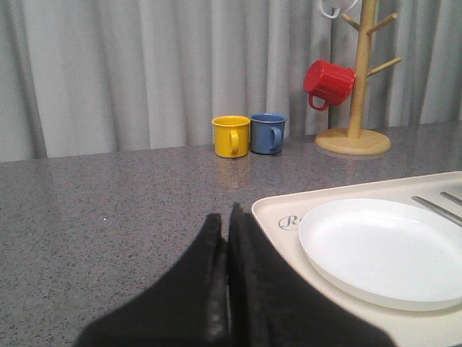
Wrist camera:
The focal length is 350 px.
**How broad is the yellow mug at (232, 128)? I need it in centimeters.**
6.7 centimeters

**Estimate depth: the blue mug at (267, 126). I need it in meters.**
0.685 meters

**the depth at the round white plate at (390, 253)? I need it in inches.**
15.4 inches

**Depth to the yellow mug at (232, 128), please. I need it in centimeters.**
66.5 centimeters

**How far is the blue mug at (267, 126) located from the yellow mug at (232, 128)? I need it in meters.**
0.072 meters

